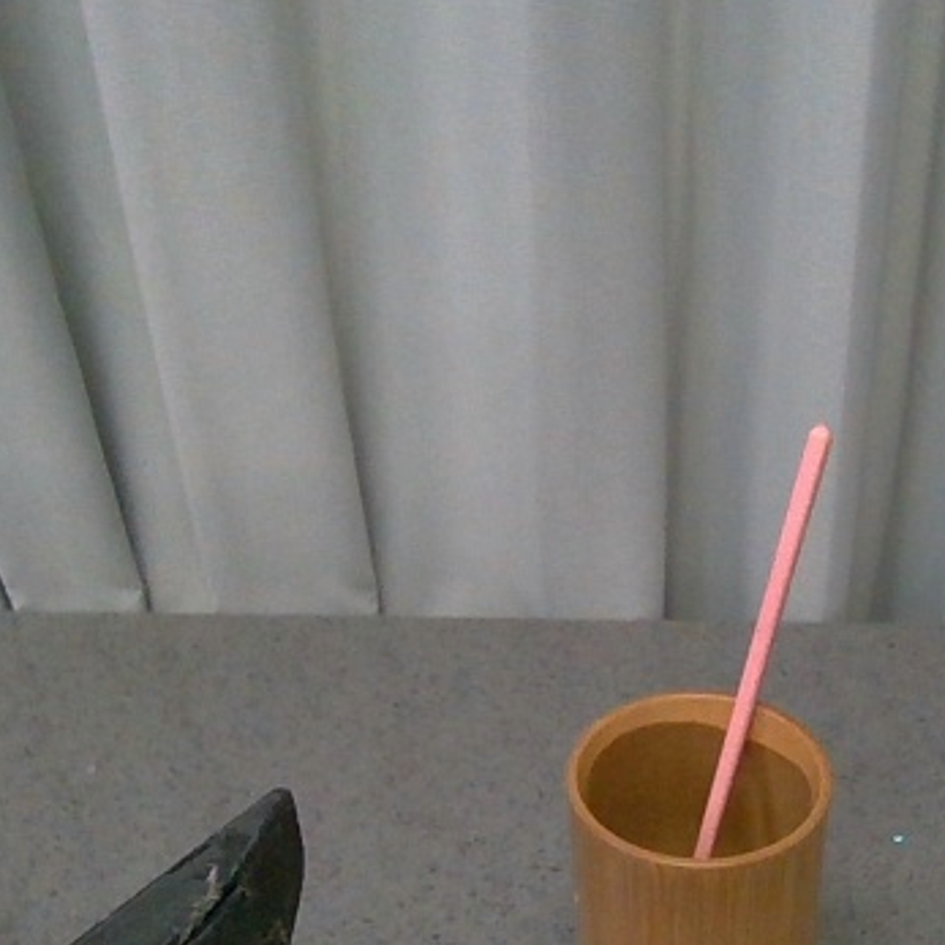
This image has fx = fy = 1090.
| Hand cam up/down from the gripper axis for the cup | down |
| tool tip to the cup along axis | 15 centimetres |
